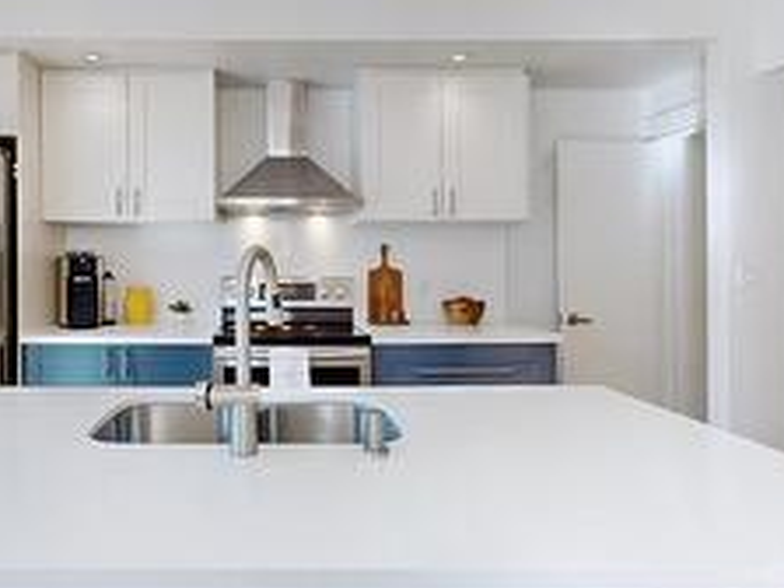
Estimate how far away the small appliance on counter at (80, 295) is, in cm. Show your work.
Opposite edges: (80, 250), (80, 330)
Physical span ~ 38.8 cm
Span in the image = 330 - 250 = 80 px
Focal length ~ 890 px
Depth = focal length * physical span / span in the image = 890 * 38.8 / 80 = 431.6 cm
